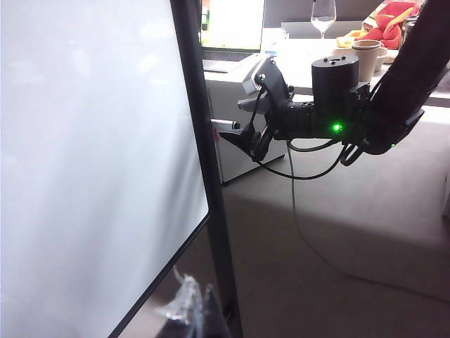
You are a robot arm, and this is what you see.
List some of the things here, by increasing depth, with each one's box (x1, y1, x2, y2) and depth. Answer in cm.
- whiteboard: [1, 0, 208, 338]; 37.8 cm
- paper cup: [374, 47, 388, 73]; 95.3 cm
- wine glass: [311, 0, 336, 39]; 101.4 cm
- laptop: [200, 0, 264, 73]; 131.5 cm

